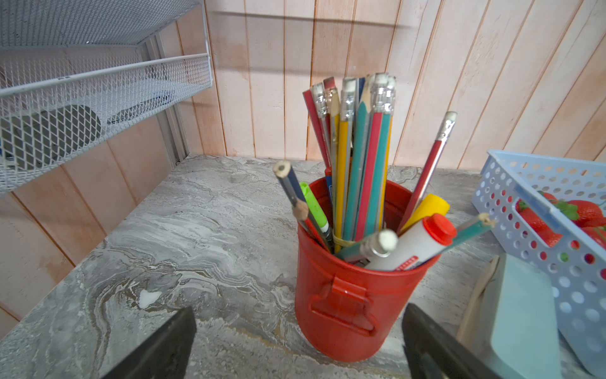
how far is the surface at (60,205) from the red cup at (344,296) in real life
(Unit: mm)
349
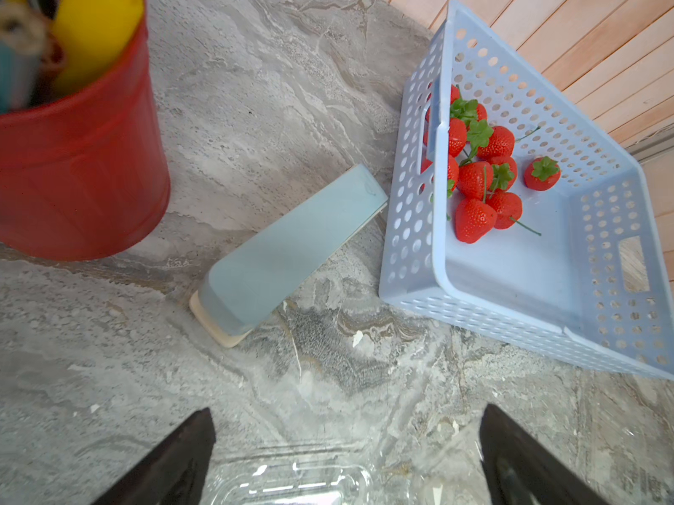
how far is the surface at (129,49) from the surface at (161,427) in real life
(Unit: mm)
166
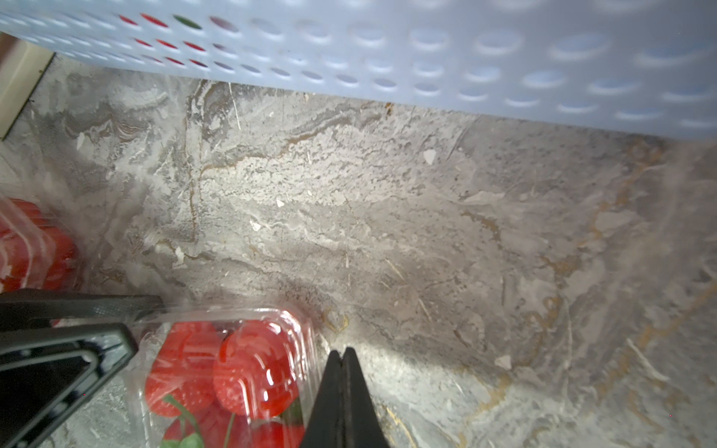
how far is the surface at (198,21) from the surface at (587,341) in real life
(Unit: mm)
173
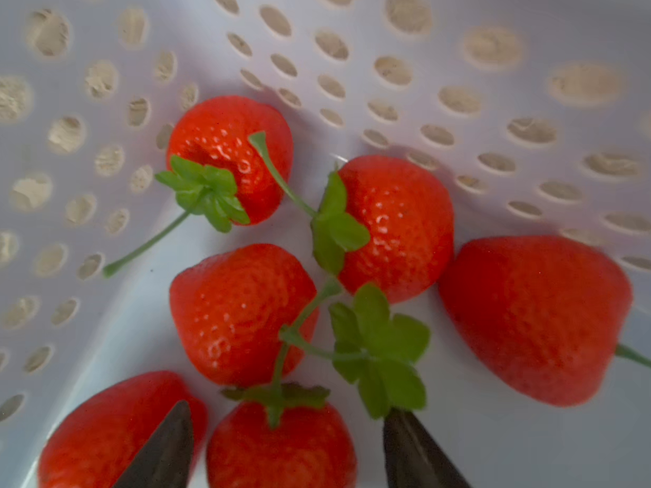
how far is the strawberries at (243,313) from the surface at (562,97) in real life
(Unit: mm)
76
